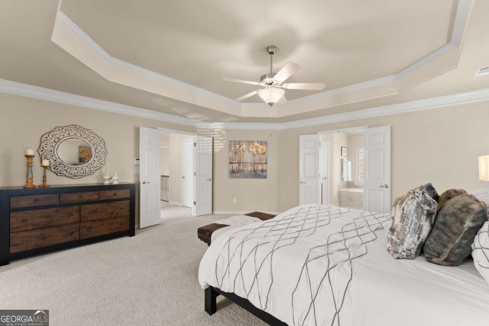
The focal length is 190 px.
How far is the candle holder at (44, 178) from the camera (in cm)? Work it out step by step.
Edge pixels: (44, 166), (44, 187)
Physical size ≈ 30.1 cm
Size in pixels = 187 − 166 = 21 px
Distance from the camera = focal length × physical size / size in pixels = 190 × 30.1 / 21 = 272.3 cm
